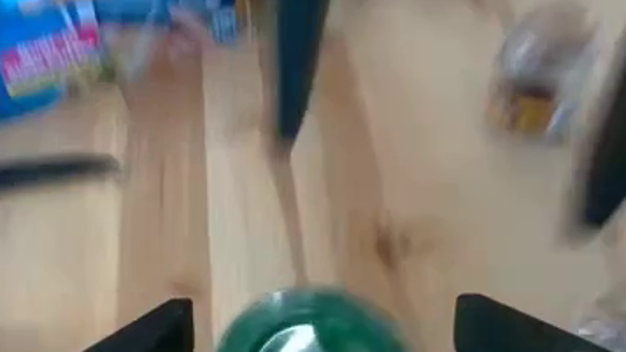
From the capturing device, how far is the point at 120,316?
242 millimetres

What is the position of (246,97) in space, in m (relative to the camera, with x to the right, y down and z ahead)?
(-0.038, -0.044, 0.324)

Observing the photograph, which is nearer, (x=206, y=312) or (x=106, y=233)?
(x=206, y=312)

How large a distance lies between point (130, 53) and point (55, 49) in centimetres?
4.2

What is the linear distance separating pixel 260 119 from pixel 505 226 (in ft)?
0.448

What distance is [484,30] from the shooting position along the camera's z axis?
1.140ft

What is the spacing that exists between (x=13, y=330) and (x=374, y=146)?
0.637 feet

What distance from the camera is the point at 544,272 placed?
0.815 ft

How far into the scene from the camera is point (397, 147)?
29.6cm

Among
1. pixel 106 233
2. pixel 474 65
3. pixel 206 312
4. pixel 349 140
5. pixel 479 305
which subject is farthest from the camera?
pixel 474 65

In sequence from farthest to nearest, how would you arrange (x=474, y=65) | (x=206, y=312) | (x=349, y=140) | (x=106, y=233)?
(x=474, y=65) → (x=349, y=140) → (x=106, y=233) → (x=206, y=312)

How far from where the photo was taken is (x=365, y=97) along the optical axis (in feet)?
1.047

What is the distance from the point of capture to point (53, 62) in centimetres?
31.3

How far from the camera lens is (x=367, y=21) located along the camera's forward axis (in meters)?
0.359

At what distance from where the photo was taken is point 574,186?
275 millimetres

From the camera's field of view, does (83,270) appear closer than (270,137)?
Yes

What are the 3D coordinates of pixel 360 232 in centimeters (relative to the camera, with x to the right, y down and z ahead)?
(2.1, 2.6, 26.5)

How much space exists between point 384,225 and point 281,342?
0.148m

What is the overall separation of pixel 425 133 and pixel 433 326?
0.107m

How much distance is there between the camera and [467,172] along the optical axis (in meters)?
0.283

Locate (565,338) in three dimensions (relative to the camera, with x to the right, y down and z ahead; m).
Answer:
(0.037, 0.024, 0.084)

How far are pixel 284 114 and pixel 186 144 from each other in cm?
16.8

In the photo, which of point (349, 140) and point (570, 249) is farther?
point (349, 140)
